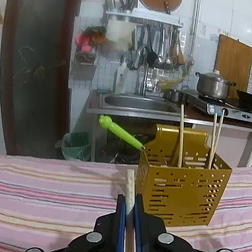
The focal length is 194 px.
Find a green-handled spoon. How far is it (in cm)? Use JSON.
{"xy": [120, 133], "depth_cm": 29.9}
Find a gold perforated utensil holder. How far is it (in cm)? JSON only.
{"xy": [184, 193], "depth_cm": 30.4}
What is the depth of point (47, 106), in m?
1.49
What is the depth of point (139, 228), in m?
0.08
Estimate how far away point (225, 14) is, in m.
1.26
